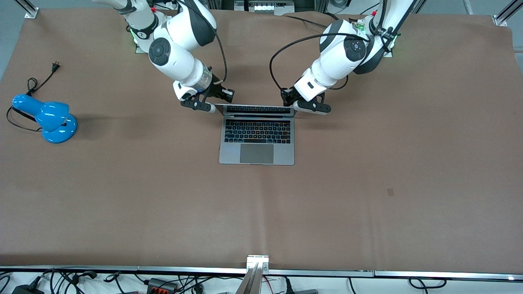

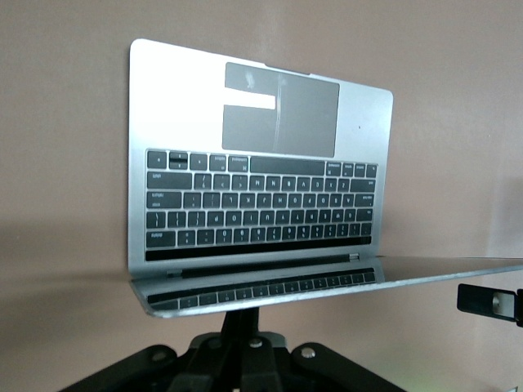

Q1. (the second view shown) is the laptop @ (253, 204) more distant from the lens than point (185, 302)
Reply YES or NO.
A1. YES

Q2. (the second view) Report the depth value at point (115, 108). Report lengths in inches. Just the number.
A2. 10.6

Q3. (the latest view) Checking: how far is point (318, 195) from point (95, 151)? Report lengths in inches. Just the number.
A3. 9.1

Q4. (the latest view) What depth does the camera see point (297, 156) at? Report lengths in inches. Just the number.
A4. 13.6

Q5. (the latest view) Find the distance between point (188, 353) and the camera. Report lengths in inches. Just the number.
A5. 4.7

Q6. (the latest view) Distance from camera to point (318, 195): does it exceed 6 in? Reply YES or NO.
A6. YES

